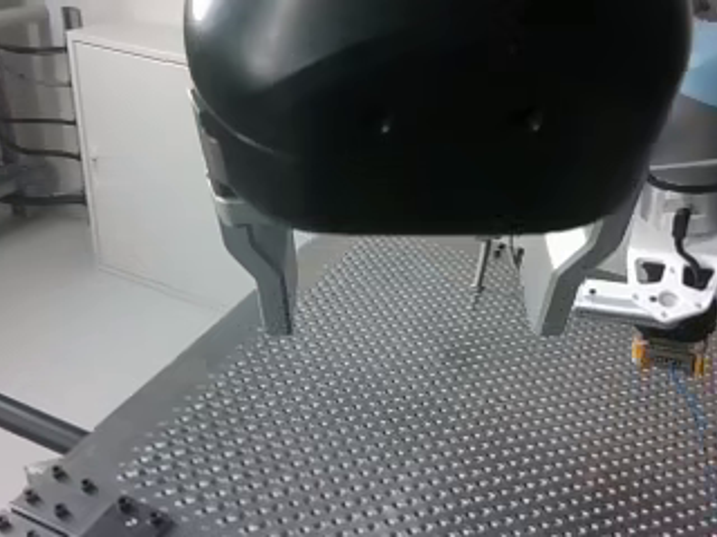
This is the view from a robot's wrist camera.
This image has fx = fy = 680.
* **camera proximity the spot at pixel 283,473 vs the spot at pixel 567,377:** The spot at pixel 283,473.
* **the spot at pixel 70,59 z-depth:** 193.1 centimetres.
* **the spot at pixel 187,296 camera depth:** 215.3 centimetres.
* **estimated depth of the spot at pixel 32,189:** 253.8 centimetres.
